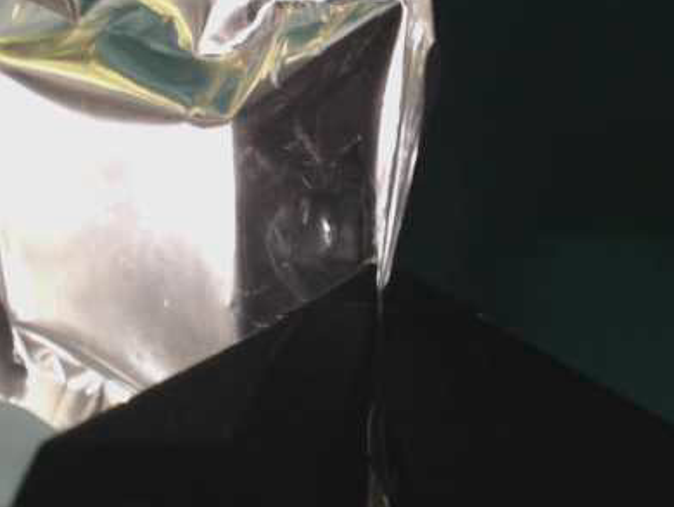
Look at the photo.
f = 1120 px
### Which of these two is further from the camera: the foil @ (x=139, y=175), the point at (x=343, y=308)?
the foil @ (x=139, y=175)

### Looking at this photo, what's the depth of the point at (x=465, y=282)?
roughly 7 inches

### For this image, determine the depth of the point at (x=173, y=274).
roughly 8 inches

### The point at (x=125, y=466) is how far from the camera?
roughly 3 inches

